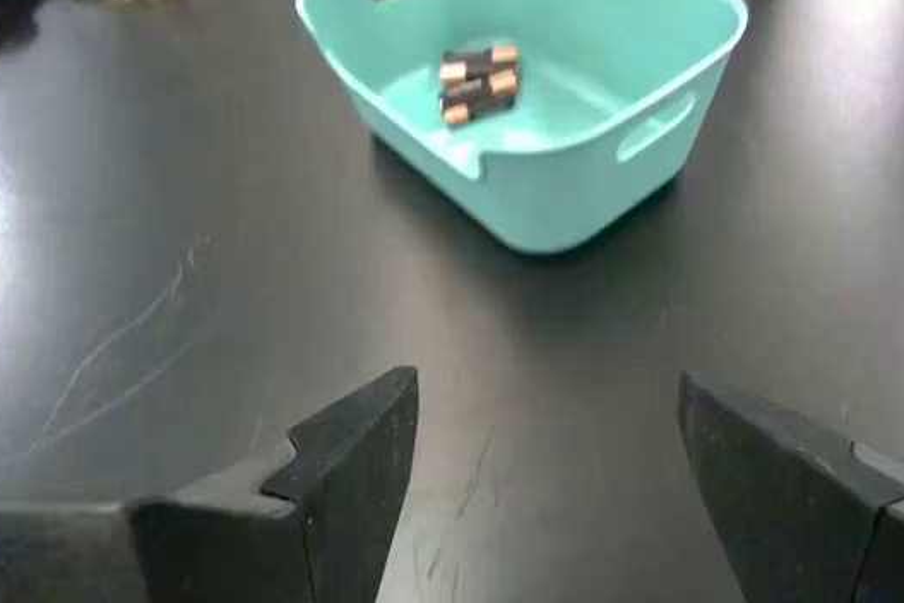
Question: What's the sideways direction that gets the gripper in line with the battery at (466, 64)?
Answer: Left.

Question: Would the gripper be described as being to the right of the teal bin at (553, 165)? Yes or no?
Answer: No.

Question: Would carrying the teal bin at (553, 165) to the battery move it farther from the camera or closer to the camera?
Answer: Farther.

